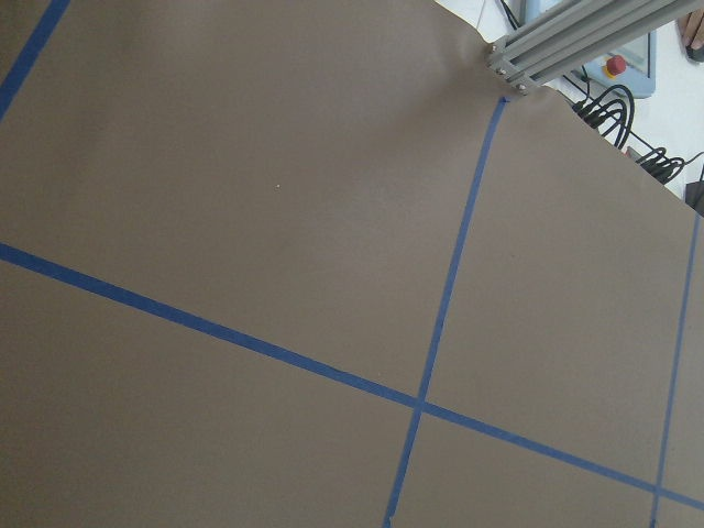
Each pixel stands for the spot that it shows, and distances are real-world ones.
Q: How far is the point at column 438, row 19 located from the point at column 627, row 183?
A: 33.5 cm.
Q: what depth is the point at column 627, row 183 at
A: 66.5 cm.
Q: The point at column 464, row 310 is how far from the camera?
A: 51.8 cm.
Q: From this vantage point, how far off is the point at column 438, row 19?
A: 53.3 cm.
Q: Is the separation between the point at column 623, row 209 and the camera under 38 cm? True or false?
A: False.
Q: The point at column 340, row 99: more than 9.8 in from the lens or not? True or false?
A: True.
